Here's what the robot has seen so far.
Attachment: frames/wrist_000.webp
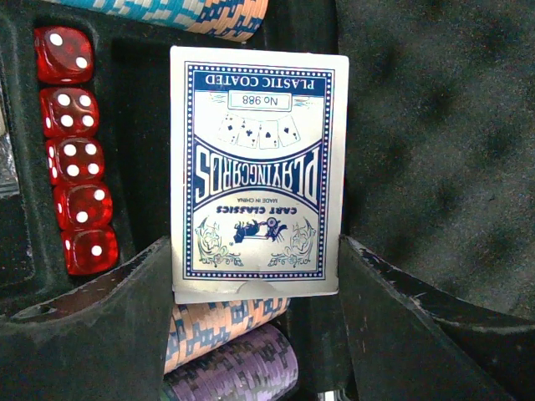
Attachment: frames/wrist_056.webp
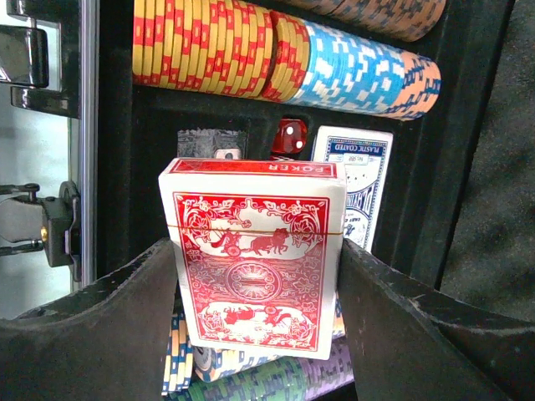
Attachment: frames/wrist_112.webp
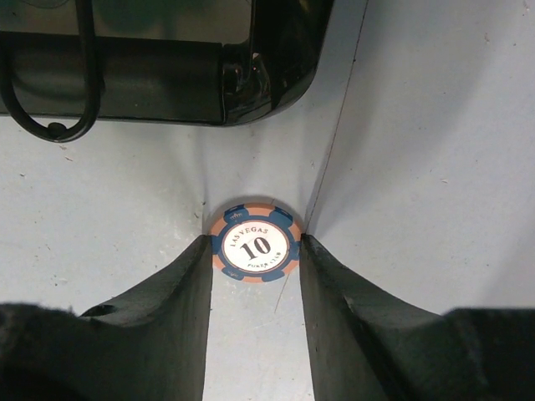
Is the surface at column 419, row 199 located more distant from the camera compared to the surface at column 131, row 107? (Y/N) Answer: Y
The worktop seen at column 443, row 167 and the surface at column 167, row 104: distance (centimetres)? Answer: 10.0 centimetres
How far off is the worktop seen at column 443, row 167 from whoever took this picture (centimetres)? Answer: 13.4 centimetres
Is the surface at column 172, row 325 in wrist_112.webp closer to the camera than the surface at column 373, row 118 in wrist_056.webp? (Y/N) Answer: Y
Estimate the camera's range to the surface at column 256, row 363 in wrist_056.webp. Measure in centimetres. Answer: 19.7 centimetres
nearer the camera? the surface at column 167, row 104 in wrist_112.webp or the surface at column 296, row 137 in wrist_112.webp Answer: the surface at column 167, row 104 in wrist_112.webp
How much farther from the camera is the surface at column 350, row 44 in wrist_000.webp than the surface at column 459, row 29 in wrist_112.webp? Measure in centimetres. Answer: 8.2 centimetres
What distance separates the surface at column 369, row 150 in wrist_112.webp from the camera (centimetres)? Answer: 13.0 centimetres
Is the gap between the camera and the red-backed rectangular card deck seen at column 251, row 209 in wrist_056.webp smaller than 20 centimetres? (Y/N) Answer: Y
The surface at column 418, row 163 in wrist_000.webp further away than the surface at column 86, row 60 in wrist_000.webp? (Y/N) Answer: Y
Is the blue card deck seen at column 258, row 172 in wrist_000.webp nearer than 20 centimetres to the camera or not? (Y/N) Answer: Y
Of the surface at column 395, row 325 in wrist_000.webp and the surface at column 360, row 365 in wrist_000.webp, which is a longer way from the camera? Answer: the surface at column 360, row 365 in wrist_000.webp
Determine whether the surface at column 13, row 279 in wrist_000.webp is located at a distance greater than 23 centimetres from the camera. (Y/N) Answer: N
